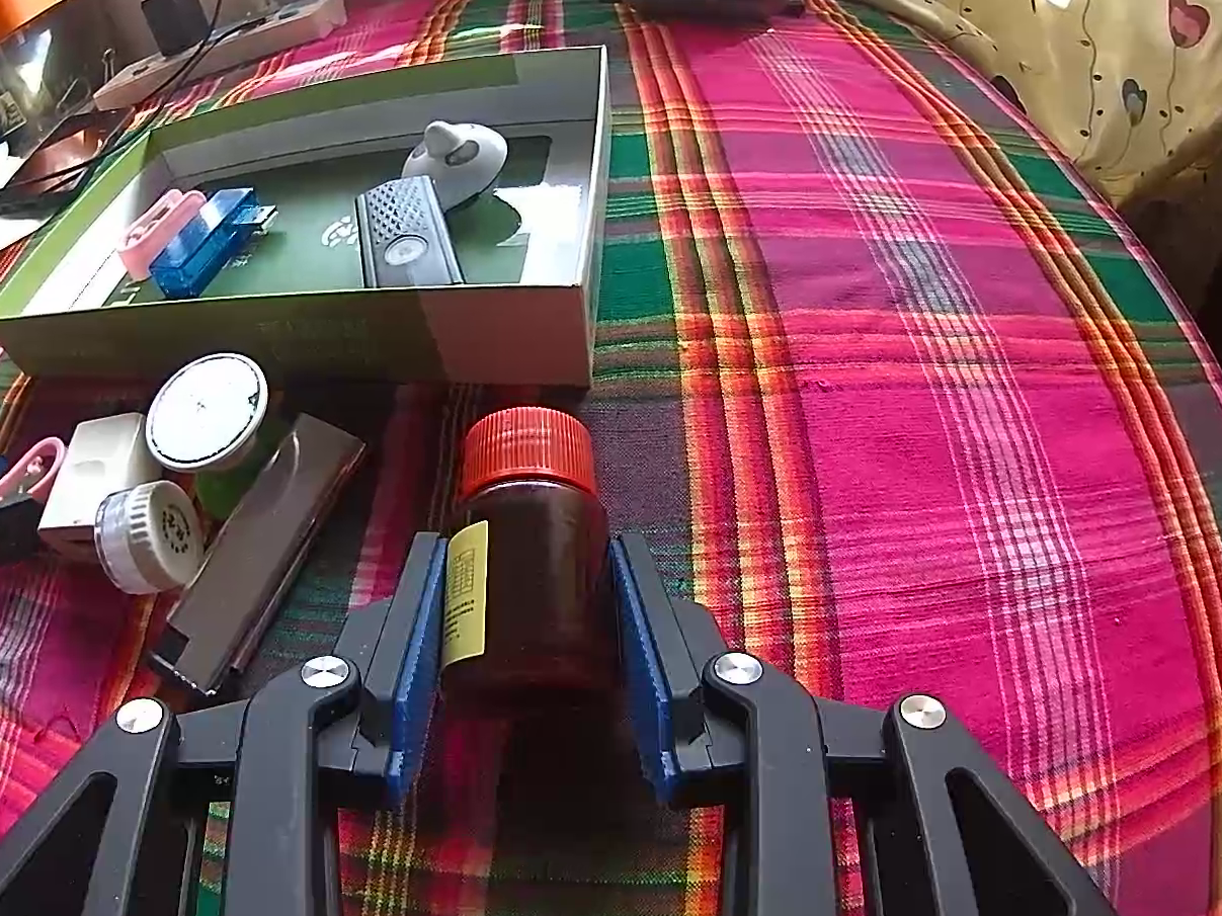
Question: Drag the green box at 293,304 horizontally toward the nearest side edge of the frame. Which of its sides is at the back, left or right?
(A) left
(B) right
Answer: B

Question: Suppose the image were accidentally flipped left-to-right. On which side of centre would the green box at 293,304 then be, left or right?
(A) left
(B) right
Answer: B

